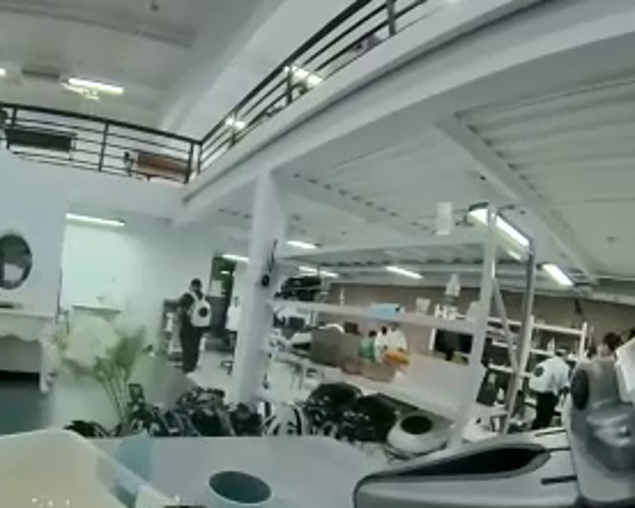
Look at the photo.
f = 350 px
At what distance from the camera does pixel <31, 348> appear?
Options: 2.36 metres | 1.09 metres | 11.07 metres | 5.11 metres
2.36 metres

Find the distance between pixel <162, 279> and the camera.
Options: 5.20 metres | 3.03 metres
5.20 metres

Could you estimate how far pixel <37, 226> is from the camera?
Options: 1.80 metres | 5.94 metres | 3.99 metres | 2.68 metres
2.68 metres

Estimate the true distance between pixel <162, 279> and pixel <37, 226>.
Options: 1.42 metres | 9.16 metres | 4.92 metres | 2.65 metres
2.65 metres

what is the distance from camera to pixel <90, 35> minus the distance to pixel <408, 134>
Options: 1.71 metres | 0.20 metres | 0.41 metres | 0.84 metres
1.71 metres

camera to pixel <65, 348> distance pls
Options: 0.62 metres | 0.36 metres | 0.21 metres
0.36 metres

Need depth of pixel <231, 458> from the camera.
Options: 1.18 metres | 0.63 metres
0.63 metres

Can you measure pixel <408, 134> to pixel <90, 35>?
Options: 4.84 metres | 7.25 metres | 10.86 metres | 3.23 metres
4.84 metres

